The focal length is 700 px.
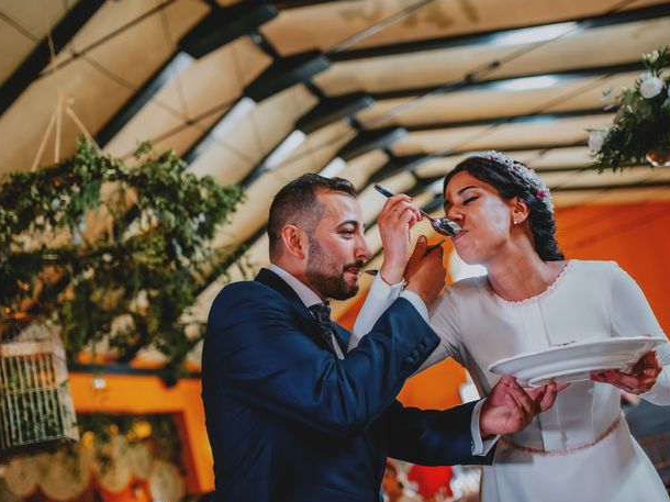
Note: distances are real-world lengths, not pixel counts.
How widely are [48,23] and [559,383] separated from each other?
4965 mm

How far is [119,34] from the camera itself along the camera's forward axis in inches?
233

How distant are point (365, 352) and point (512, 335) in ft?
1.83

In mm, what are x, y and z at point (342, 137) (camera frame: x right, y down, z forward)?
(99, -1559, 9680)

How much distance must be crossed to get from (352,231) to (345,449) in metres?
0.51

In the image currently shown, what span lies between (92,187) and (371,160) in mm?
9052

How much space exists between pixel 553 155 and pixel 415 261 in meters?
9.96

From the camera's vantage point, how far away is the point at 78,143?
273 centimetres

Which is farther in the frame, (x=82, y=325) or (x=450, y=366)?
(x=450, y=366)

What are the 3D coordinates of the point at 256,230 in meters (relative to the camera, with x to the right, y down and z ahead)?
(-1.15, -0.31, 10.33)

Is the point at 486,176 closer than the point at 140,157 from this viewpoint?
Yes

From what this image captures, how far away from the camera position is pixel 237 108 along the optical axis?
7.32 m

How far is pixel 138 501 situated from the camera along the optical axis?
10.9 metres

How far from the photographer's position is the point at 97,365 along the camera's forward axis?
12.6ft

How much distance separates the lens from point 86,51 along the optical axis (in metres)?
5.57

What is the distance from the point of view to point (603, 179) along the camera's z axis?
12.0 metres

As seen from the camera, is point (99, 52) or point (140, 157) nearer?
point (140, 157)

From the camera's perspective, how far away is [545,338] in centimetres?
168

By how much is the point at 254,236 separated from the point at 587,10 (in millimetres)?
5439

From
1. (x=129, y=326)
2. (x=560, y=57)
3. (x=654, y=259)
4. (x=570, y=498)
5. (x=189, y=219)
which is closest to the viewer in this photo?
(x=570, y=498)

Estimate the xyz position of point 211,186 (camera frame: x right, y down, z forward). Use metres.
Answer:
(-0.52, -0.27, 2.95)

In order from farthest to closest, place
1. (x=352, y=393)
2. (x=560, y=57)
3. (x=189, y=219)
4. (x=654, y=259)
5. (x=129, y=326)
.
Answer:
(x=654, y=259) → (x=560, y=57) → (x=129, y=326) → (x=189, y=219) → (x=352, y=393)

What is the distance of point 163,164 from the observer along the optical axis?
2.84 metres
